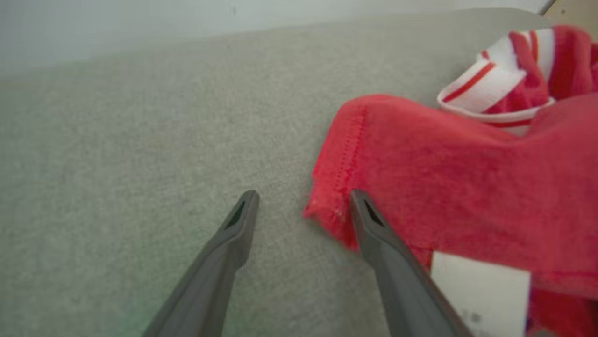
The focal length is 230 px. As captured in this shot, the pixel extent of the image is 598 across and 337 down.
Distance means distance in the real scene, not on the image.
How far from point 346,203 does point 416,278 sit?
43 mm

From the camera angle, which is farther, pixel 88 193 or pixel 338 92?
pixel 338 92

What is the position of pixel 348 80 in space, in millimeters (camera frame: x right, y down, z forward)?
(36, -73, 167)

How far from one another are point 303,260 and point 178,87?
0.130m

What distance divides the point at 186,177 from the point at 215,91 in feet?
0.218

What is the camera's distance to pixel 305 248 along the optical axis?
0.095 metres

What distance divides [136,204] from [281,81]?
0.375 ft

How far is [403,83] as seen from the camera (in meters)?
0.175

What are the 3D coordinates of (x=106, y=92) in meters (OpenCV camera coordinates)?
(-0.118, -0.053, 0.134)

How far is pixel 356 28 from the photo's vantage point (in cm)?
22.8

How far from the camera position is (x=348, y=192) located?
0.103m

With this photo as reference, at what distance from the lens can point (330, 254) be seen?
0.095 meters

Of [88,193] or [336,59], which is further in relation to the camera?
[336,59]

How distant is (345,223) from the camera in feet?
0.323

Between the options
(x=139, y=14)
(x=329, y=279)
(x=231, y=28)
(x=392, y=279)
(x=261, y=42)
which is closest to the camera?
(x=392, y=279)

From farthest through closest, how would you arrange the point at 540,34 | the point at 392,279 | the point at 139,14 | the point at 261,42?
1. the point at 139,14
2. the point at 261,42
3. the point at 540,34
4. the point at 392,279

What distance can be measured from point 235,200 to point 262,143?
0.118 ft

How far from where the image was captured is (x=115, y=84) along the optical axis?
0.457 ft

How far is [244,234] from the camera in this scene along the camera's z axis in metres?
0.081

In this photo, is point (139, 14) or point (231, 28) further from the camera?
point (231, 28)

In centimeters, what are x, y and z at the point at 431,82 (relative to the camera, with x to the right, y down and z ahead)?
(10.7, -7.8, 18.2)

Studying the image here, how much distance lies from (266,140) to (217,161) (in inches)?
1.11

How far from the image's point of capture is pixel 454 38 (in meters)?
0.243
